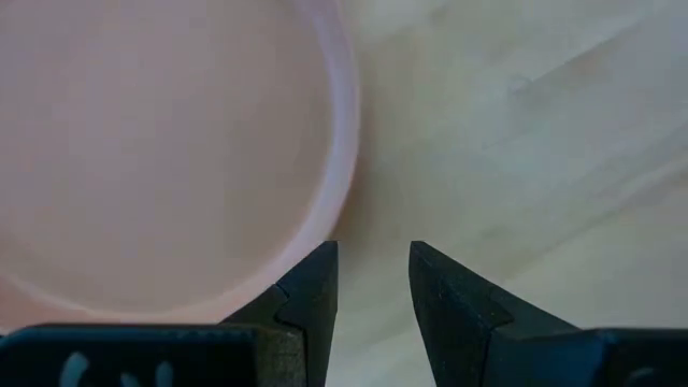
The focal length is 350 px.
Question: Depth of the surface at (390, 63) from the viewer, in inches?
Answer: 5.5in, roughly.

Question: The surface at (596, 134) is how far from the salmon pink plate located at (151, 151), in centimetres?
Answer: Estimated: 18.6cm.

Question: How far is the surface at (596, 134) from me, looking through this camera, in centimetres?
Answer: About 14.4cm.

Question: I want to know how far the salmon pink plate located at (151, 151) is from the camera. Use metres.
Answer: 0.144m or so.

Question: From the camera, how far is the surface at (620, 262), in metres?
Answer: 0.150m.

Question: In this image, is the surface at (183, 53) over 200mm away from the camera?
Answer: no

